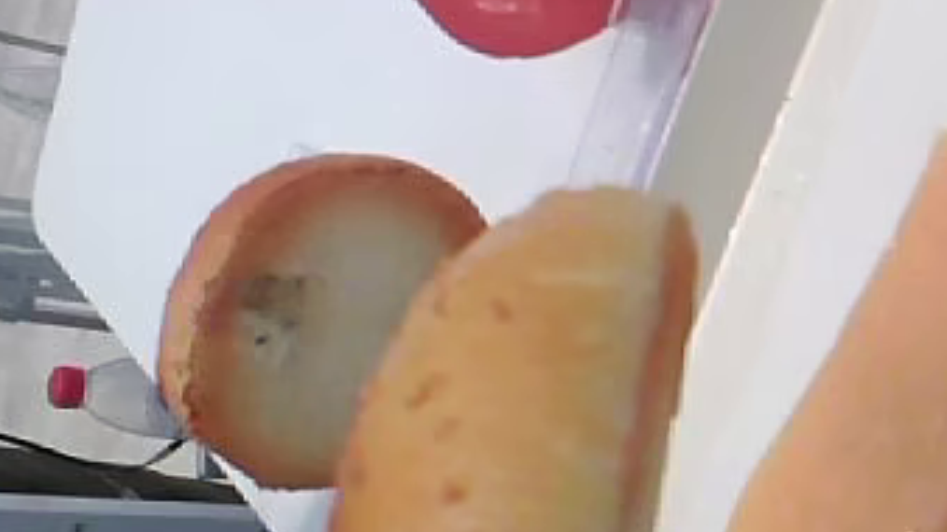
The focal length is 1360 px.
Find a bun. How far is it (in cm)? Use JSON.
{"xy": [301, 275], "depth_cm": 33.9}
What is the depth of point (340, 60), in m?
0.482
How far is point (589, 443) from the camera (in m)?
0.105
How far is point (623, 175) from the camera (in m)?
0.322
